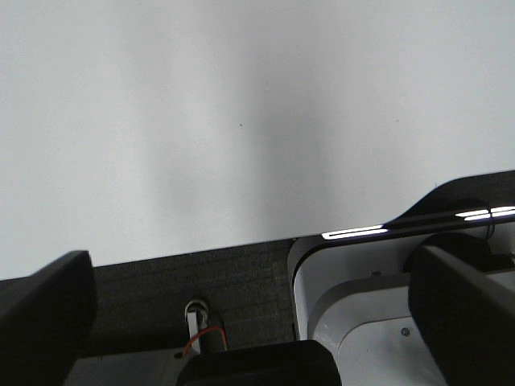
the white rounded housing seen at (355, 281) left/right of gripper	Right
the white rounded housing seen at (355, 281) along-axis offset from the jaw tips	267 millimetres
